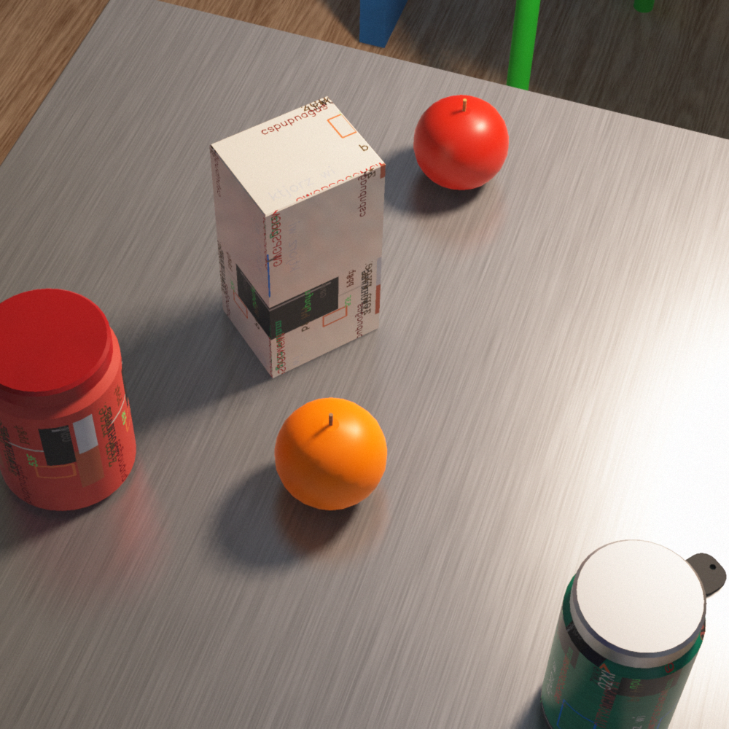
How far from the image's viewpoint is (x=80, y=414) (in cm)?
92.1

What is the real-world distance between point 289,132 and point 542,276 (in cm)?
23.7

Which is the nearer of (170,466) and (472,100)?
(170,466)

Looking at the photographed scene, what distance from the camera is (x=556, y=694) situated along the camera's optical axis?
87.5cm

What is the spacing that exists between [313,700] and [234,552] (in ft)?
0.36

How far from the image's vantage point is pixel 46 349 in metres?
0.92

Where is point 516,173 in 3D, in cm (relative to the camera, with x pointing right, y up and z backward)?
(11.2, 14.1, -118.0)

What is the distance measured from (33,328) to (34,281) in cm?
18.9

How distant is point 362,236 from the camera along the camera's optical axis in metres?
1.00

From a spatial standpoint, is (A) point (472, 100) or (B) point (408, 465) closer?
(B) point (408, 465)

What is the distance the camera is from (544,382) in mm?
1065

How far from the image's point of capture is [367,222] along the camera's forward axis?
0.99m

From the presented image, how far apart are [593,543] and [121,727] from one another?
306 millimetres

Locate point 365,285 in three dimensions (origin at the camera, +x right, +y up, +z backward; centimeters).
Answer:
(0.1, 5.1, -104.4)

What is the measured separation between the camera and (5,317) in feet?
3.06

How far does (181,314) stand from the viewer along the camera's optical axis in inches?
43.07

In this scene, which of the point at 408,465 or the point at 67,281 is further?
the point at 67,281

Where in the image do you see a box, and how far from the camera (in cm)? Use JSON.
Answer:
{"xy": [299, 234], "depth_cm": 96.5}
